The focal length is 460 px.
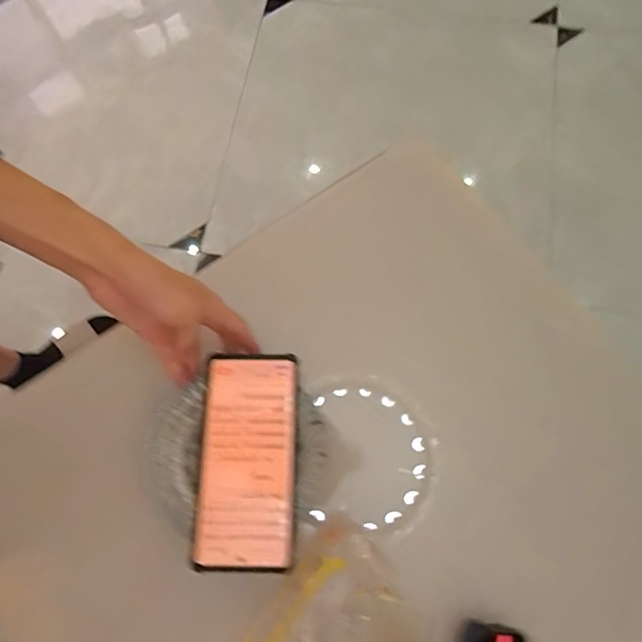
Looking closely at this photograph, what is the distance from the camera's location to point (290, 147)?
1100 mm

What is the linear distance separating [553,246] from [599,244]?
0.297ft

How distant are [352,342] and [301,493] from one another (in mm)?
612

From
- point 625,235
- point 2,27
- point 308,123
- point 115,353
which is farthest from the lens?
point 2,27

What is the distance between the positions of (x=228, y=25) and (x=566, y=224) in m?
0.979

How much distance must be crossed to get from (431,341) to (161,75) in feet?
3.251

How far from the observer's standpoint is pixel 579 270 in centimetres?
106.5

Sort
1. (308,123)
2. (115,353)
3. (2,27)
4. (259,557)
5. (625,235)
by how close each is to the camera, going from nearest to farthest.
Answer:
(259,557), (115,353), (625,235), (308,123), (2,27)

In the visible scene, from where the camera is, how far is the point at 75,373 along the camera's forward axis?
61.1cm

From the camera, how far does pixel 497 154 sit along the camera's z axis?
1.110 m

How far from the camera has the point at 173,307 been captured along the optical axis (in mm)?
323

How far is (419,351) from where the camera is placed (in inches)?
36.62

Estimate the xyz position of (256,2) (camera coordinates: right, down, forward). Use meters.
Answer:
(-0.169, -0.830, 1.207)

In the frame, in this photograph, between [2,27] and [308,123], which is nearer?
[308,123]

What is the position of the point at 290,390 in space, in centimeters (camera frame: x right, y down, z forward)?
(-2.6, 5.8, 39.1)

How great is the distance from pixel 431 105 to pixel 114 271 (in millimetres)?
1071

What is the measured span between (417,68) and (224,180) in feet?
1.875

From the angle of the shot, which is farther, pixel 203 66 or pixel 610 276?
pixel 203 66

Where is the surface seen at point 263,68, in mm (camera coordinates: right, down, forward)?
(-141, -626, 1148)

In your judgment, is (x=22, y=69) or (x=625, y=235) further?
(x=22, y=69)

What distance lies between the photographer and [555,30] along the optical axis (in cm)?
111.8

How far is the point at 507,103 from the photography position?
3.775 feet

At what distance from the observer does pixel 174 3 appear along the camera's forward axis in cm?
126.2
